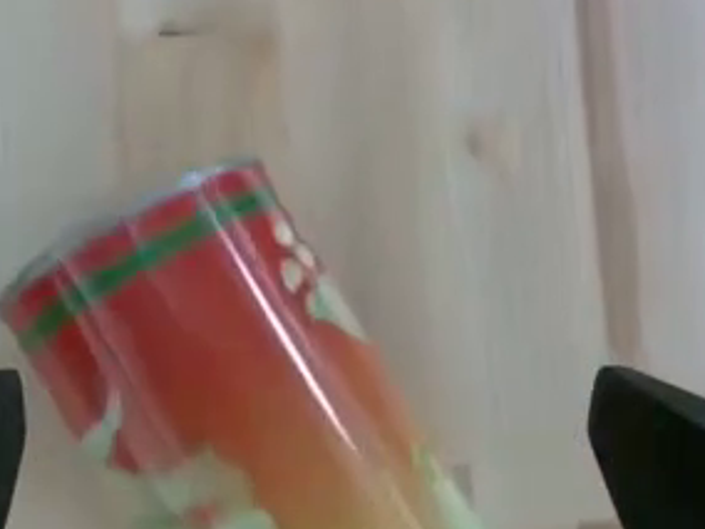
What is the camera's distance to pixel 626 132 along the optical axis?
0.248 m

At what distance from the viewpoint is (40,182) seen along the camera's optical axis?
0.210m

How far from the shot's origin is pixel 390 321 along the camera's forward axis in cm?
22.9

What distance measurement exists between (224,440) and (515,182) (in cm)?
12.6

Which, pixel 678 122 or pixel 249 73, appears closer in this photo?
pixel 249 73

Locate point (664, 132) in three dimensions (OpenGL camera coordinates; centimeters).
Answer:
(9.0, 3.8, -25.1)

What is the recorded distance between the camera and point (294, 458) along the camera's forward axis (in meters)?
0.154

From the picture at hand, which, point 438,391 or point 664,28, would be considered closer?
point 438,391

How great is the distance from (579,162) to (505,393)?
0.070 metres

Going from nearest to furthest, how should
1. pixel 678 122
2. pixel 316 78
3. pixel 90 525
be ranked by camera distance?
1. pixel 90 525
2. pixel 316 78
3. pixel 678 122

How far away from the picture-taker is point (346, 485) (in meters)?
0.156

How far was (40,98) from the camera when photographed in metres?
0.211

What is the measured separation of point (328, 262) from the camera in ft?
0.742

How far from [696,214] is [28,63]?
0.195 meters

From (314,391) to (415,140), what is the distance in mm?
99

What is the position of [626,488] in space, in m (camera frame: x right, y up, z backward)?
(0.033, -0.027, -0.104)

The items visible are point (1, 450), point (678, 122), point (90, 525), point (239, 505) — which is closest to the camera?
point (1, 450)

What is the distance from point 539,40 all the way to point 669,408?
169mm

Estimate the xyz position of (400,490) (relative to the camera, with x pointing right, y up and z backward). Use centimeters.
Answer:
(0.9, -4.4, -16.1)

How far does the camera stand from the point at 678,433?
0.094 m

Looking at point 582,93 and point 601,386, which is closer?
point 601,386

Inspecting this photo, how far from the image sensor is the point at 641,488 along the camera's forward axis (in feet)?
0.331

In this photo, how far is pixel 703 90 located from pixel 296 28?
12.2 cm
